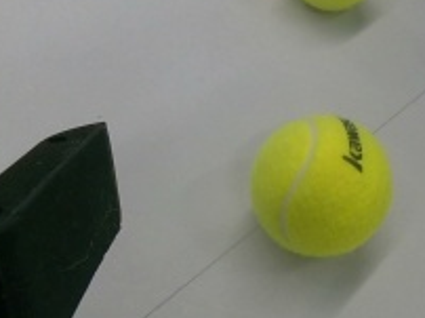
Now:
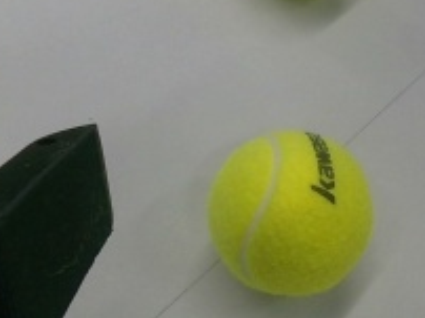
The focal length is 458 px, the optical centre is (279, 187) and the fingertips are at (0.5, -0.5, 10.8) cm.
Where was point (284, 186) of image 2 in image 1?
[320, 155]
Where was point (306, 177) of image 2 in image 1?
[338, 149]
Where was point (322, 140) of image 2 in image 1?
[352, 122]
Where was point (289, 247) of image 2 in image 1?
[322, 206]
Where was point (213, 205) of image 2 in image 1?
[256, 173]
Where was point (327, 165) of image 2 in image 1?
[356, 141]
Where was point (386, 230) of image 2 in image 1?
[401, 212]
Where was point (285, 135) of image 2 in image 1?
[320, 118]
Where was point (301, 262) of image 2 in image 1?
[332, 220]
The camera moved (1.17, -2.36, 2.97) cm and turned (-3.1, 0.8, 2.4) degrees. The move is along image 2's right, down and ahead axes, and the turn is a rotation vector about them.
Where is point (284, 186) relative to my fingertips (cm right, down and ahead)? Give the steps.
Same point in image 1: (320, 155)
Lens distortion: small
With the camera's turn undone = (320, 155) rotated by (3.1, -0.8, -2.4) degrees = (312, 128)
Parallax in y = 128 − 186 = -58 px
Pixels from centre = 128 − 187 = -59 px
Depth = (focal length × move down − pixels from centre × move ahead) ÷ parallax = (458 × (-2.36) − (-59) × 2.97) ÷ (-58) = (-1080.88 − (-175.23)) ÷ (-58) = -905.65 ÷ (-58) = 15.6 cm
Right of the camera = (x − centre x) × depth ÷ focal length = (284 − 279) × 15.6 ÷ 458 = 0.2 cm
Down from the camera = (y − centre y) × depth ÷ focal length = (186 − 187) × 15.6 ÷ 458 = 0.0 cm
Offset = (right, down, depth) − fingertips = (0.2, 0.0, 15.6) − (0.5, -0.5, 10.8) = (-0.3, 0.5, 4.8) cm
Between the fingers? no
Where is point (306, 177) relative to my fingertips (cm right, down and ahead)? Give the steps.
Same point in image 1: (338, 149)
Lens distortion: small
With the camera's turn undone = (338, 149) rotated by (3.1, -0.8, -2.4) degrees = (330, 122)
Parallax in y = 122 − 177 = -55 px
Pixels from centre = 122 − 187 = -65 px
Depth = (focal length × move down − pixels from centre × move ahead) ÷ parallax = (458 × (-2.36) − (-65) × 2.97) ÷ (-55) = (-1080.88 − (-193.05)) ÷ (-55) = -887.83 ÷ (-55) = 16.1 cm
Right of the camera = (x − centre x) × depth ÷ focal length = (306 − 279) × 16.1 ÷ 458 = 0.9 cm
Down from the camera = (y − centre y) × depth ÷ focal length = (177 − 187) × 16.1 ÷ 458 = -0.4 cm
Offset = (right, down, depth) − fingertips = (0.9, -0.4, 16.1) − (0.5, -0.5, 10.8) = (0.4, 0.1, 5.3) cm
Between the fingers? no
